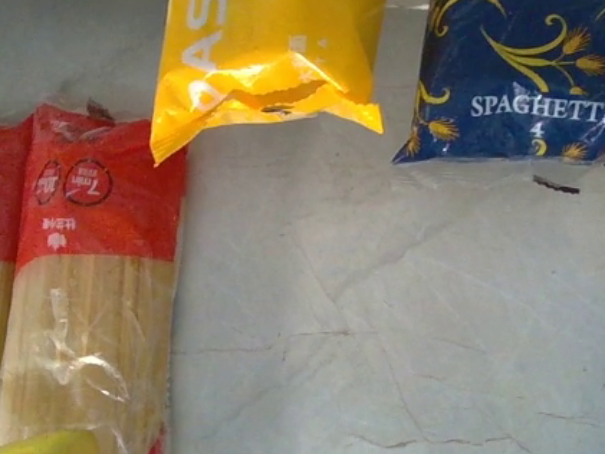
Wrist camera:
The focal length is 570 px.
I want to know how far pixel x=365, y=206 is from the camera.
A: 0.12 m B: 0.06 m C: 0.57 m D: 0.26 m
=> D
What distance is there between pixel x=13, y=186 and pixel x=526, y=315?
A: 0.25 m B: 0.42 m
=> A
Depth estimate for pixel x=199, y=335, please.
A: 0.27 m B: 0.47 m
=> A
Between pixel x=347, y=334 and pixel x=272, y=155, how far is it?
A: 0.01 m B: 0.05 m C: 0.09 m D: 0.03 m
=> C
